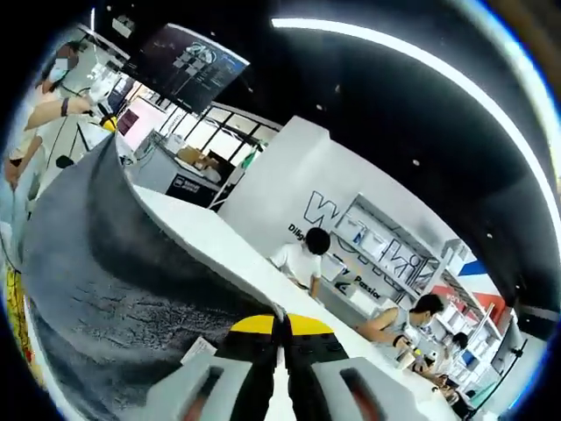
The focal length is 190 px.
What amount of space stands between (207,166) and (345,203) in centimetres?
256.3

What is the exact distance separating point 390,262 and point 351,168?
1800mm

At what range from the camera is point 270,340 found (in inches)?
3.02

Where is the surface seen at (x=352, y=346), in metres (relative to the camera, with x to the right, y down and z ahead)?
(0.363, 0.618, 0.753)

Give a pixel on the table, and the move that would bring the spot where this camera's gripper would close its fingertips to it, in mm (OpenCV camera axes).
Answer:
(202,237), offset (-385, -2, 677)

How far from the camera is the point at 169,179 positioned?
212.1cm

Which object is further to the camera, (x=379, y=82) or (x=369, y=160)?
(x=369, y=160)

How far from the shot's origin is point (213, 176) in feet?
9.243

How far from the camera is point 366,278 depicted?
282.5 cm

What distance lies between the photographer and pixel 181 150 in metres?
2.699

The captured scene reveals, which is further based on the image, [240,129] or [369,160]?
[240,129]

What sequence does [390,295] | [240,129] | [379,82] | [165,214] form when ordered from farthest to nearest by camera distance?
[240,129] → [390,295] → [379,82] → [165,214]

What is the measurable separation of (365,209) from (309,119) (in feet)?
6.473

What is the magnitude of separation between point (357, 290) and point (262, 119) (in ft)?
14.141

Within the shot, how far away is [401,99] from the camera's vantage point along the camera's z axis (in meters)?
1.459

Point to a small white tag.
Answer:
[197,351]

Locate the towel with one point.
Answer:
(105, 263)

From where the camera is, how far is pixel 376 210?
240.6 cm

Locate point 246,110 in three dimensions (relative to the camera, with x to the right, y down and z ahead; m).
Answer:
(-0.948, -3.096, 4.179)

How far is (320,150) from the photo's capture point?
3.044 m
